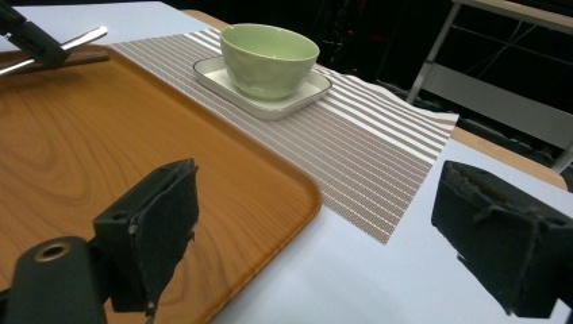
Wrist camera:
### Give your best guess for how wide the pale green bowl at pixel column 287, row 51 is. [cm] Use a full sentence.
To grasp the pale green bowl at pixel column 287, row 51, the gripper must open about 10.3 cm.

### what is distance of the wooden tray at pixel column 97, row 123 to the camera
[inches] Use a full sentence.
In this image, the depth of the wooden tray at pixel column 97, row 123 is roughly 10.8 in.

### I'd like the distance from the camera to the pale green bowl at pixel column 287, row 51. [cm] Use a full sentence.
From the lens, the pale green bowl at pixel column 287, row 51 is about 40.2 cm away.

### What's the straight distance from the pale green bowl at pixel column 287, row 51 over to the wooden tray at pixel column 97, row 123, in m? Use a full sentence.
The Euclidean distance from the pale green bowl at pixel column 287, row 51 to the wooden tray at pixel column 97, row 123 measures 0.248 m.

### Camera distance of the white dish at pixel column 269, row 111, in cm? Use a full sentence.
The camera is separated from the white dish at pixel column 269, row 111 by 33.3 cm.

